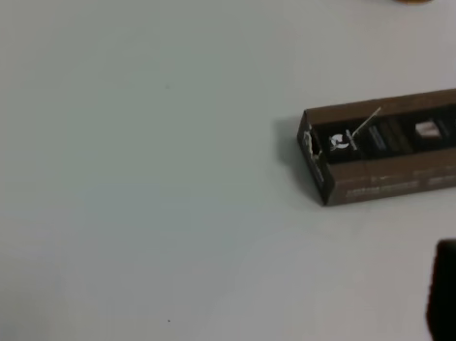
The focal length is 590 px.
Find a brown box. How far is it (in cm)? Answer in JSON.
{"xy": [410, 149], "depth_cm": 41.1}
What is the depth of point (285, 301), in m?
0.37
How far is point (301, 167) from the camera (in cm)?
44.0
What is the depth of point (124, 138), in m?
0.45
